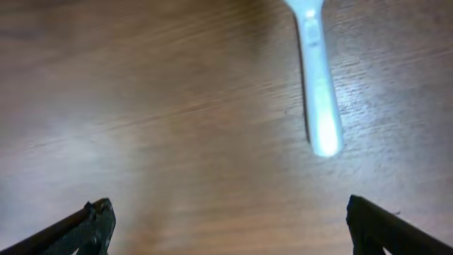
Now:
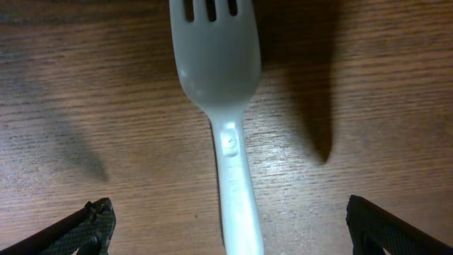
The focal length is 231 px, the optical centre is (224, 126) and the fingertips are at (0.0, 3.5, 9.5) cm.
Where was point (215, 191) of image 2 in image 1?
[301, 86]
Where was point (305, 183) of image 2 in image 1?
[377, 70]
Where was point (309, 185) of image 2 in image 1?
[382, 72]
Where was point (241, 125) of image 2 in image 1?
[320, 15]
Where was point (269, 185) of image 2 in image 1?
[345, 75]
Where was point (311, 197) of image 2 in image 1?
[385, 85]
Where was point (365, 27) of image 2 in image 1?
out of view
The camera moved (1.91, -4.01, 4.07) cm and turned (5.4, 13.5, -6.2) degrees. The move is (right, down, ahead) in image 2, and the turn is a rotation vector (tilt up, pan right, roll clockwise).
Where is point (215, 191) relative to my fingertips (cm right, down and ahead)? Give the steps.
Match in image 1: (301, 86)
Lens distortion: small
Corrected for the turn = (301, 86) rotated by (-5.4, -13.5, 6.2) degrees = (246, 115)
Parallax in y = 115 - 191 = -76 px
Pixels from centre = 115 - 126 = -11 px
Depth = (focal length * move down - pixels from centre * move ahead) / parallax = (231 * (-4.01) - (-11) * 4.07) / (-76) = (-926.31 - (-44.77)) / (-76) = -881.54 / (-76) = 11.6 cm
Right of the camera = (x - centre x) * depth / focal length = (215 - 224) * 11.6 / 231 = -0.5 cm
Down from the camera = (y - centre y) * depth / focal length = (191 - 126) * 11.6 / 231 = 3.3 cm
From the fingertips = (right, down, depth) - fingertips = (-0.5, 3.3, 11.6) - (0.0, 3.5, 9.5) = (-0.5, -0.2, 2.1) cm
Between the fingers? no
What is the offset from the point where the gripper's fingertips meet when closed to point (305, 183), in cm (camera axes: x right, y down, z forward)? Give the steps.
Match in image 1: (377, 70)
Lens distortion: small
Corrected for the turn = (377, 70) rotated by (-5.4, -13.5, 6.2) degrees = (310, 110)
Parallax in y = 110 - 183 = -73 px
Pixels from centre = 110 - 126 = -16 px
Depth = (focal length * move down - pixels from centre * move ahead) / parallax = (231 * (-4.01) - (-16) * 4.07) / (-73) = (-926.31 - (-65.12)) / (-73) = -861.19 / (-73) = 11.8 cm
Right of the camera = (x - centre x) * depth / focal length = (305 - 224) * 11.8 / 231 = 4.1 cm
Down from the camera = (y - centre y) * depth / focal length = (183 - 126) * 11.8 / 231 = 2.9 cm
From the fingertips = (right, down, depth) - fingertips = (4.1, 2.9, 11.8) - (0.0, 3.5, 9.5) = (4.1, -0.6, 2.3) cm
Between the fingers? no
